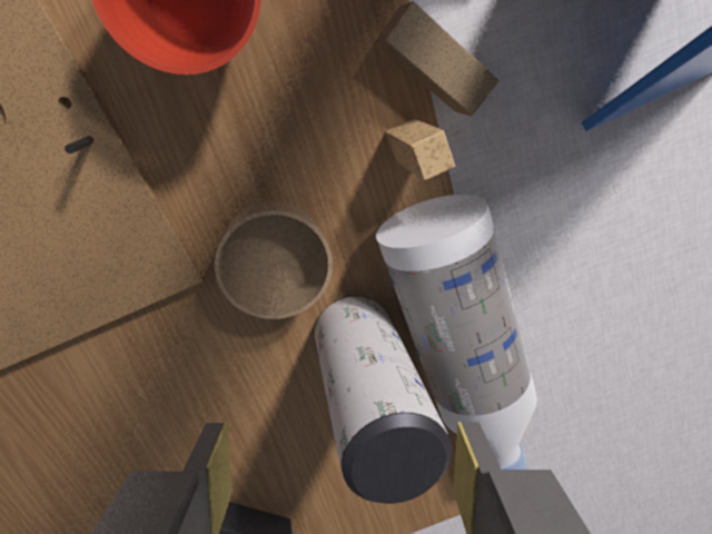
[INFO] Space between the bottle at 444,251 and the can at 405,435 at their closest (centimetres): 0.8
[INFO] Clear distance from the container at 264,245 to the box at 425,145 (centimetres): 6.2
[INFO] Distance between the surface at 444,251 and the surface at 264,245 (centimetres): 11.4
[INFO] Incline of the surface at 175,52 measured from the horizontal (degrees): 75
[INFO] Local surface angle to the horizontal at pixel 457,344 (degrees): 23
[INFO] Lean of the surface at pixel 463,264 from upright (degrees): 85
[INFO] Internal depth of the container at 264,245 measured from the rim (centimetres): 2.7
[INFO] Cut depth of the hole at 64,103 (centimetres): 0.7
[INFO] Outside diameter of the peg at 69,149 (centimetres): 0.5
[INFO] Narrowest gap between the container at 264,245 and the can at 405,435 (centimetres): 2.0
